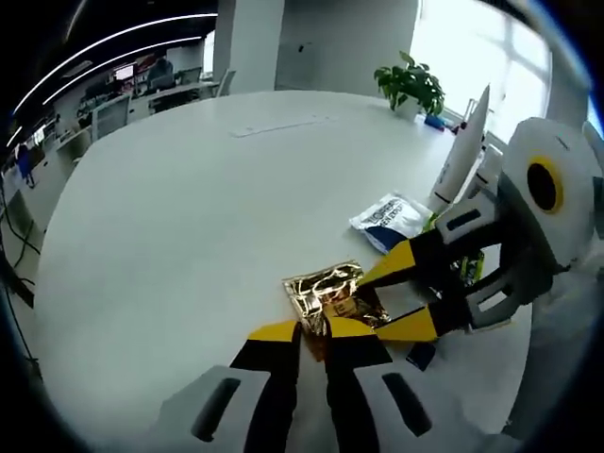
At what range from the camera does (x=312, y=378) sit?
3.85 inches

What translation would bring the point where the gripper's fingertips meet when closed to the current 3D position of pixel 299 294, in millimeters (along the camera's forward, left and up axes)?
(13, 2, 1)

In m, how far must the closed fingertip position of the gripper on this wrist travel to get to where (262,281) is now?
0.037

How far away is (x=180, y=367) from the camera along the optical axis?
0.284 feet

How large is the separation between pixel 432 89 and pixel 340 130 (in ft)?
2.325

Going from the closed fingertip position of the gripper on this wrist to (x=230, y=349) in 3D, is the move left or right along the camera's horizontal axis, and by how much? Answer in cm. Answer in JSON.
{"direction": "left", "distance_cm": 4.6}

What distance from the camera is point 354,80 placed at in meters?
2.137

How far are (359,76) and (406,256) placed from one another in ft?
9.463

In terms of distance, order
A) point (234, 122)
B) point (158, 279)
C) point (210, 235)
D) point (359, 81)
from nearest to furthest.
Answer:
point (158, 279), point (210, 235), point (234, 122), point (359, 81)

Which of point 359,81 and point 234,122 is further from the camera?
point 359,81

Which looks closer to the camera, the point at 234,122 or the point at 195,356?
the point at 195,356

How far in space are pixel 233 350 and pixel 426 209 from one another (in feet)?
0.853

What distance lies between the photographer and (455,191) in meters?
0.188

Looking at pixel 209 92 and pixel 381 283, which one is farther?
pixel 209 92

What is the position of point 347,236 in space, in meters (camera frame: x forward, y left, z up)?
(0.187, -0.040, -0.009)

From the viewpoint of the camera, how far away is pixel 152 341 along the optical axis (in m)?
0.093

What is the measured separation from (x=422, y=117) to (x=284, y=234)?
1.363 meters

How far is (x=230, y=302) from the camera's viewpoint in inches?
5.05

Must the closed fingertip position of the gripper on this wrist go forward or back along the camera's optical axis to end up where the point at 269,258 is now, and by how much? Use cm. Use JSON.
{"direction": "forward", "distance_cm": 3.6}

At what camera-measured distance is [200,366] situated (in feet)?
0.300

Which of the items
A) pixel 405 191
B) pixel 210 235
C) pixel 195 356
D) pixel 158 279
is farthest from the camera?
pixel 405 191

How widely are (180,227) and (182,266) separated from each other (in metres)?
0.048

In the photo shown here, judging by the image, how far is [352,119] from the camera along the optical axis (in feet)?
1.743

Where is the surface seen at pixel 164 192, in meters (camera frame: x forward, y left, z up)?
(0.204, 0.178, 0.042)

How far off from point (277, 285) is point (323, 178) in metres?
0.159

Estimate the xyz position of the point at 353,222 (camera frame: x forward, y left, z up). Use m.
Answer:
(0.190, -0.046, 0.004)

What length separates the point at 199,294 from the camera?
0.128 m
